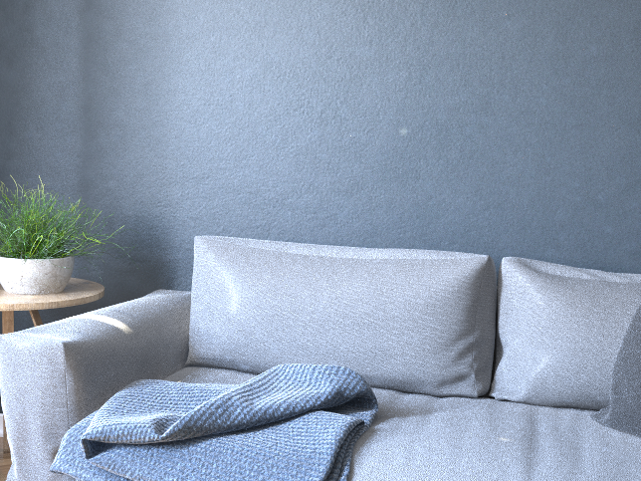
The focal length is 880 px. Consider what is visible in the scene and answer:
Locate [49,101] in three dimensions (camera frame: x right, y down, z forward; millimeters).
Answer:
(-939, -482, 2989)

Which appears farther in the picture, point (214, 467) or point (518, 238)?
point (518, 238)

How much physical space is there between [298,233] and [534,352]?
2.80 ft

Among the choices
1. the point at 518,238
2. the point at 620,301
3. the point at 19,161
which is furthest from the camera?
the point at 19,161

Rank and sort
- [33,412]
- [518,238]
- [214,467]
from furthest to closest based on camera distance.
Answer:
1. [518,238]
2. [33,412]
3. [214,467]

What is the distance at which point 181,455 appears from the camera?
193 cm

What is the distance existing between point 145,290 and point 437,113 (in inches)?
44.4

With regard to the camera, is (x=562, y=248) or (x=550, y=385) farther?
(x=562, y=248)

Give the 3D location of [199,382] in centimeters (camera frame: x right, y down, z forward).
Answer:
(-33, 38, 238)

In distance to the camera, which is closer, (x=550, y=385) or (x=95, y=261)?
(x=550, y=385)

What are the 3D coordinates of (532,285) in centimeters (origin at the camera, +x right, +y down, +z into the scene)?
(54, 11, 232)

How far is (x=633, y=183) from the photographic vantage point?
2568 mm

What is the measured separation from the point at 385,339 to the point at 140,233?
1011mm

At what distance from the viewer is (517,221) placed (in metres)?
2.65

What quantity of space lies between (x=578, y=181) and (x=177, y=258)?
50.4 inches

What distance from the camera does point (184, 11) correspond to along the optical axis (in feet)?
9.33

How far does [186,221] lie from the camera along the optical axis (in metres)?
2.90

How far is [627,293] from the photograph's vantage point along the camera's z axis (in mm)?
2275

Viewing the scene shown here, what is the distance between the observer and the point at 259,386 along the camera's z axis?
2.12m

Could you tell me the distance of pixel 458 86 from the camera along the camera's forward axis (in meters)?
2.66

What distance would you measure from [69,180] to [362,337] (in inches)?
49.1

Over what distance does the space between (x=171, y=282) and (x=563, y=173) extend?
1288 millimetres

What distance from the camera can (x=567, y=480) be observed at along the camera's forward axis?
1857 millimetres
